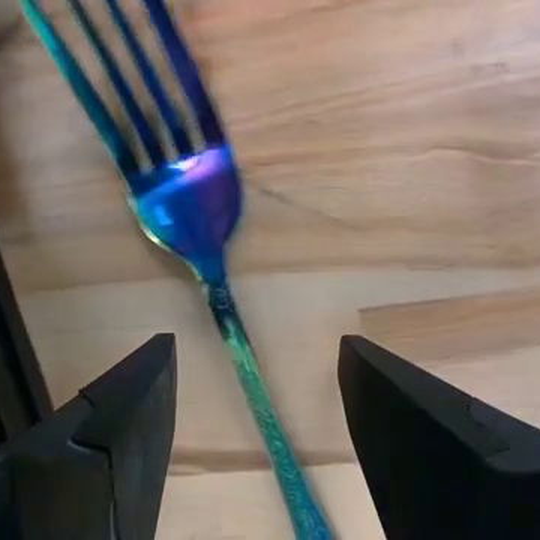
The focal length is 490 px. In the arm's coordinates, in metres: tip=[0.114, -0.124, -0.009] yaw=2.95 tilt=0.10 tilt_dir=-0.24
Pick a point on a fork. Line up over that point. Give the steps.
Fork: at (191, 210)
Spot straight below the gripper: (270, 339)
Offset right in the picture ≈ -0.018 m
Offset up in the picture ≈ 0.032 m
Picture right, in the arm's axes = (cos(yaw), sin(yaw)) = (cos(2.95), sin(2.95)) = (-0.982, 0.190)
Picture up, in the arm's axes = (-sin(yaw), cos(yaw)) = (-0.190, -0.982)
Move = offset right * picture right + offset up * picture up = -0.018 * (-0.982, 0.190) + 0.032 * (-0.190, -0.982) = (0.012, -0.035) m
New position = tip + move = (0.114, -0.124) + (0.012, -0.035) = (0.126, -0.159) m
Distance to move = sqrt(0.012^2 + (-0.035)^2) = 0.037 m
Lined up already (within 0.02 m)? 0.037 >= 0.02, so no
